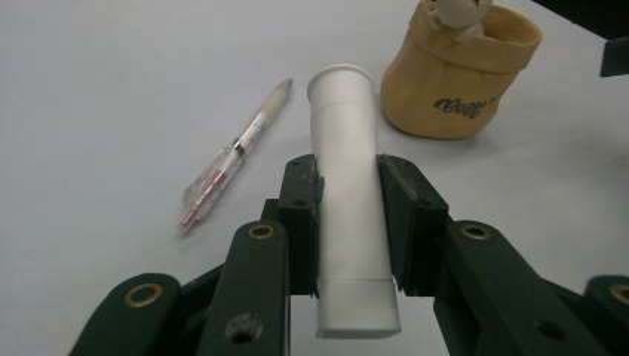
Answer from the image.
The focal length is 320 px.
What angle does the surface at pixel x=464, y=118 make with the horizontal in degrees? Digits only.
89
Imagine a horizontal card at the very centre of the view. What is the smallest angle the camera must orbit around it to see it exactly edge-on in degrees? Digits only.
47
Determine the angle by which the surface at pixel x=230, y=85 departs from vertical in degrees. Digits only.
90
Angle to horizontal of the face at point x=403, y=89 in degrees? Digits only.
77
